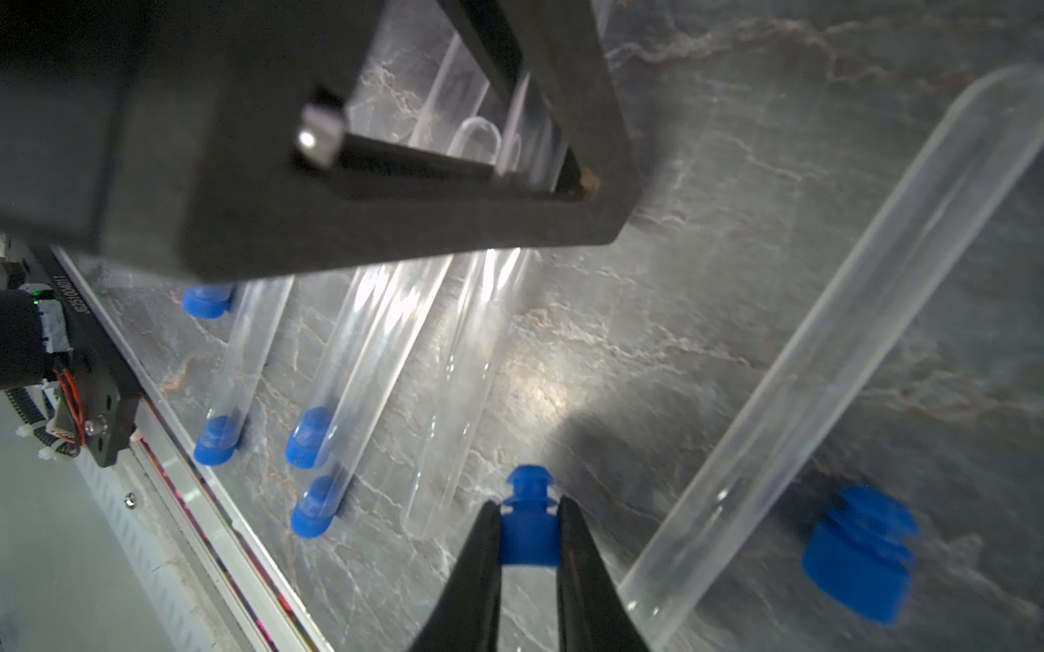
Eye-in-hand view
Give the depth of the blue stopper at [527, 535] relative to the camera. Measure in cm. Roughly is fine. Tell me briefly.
8 centimeters, roughly.
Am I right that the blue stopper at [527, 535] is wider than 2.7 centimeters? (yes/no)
no
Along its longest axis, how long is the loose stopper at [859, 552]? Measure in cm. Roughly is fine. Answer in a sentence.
I make the loose stopper at [859, 552] about 2 centimeters.
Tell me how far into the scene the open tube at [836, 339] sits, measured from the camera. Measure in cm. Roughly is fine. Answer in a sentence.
I'd estimate 8 centimeters.
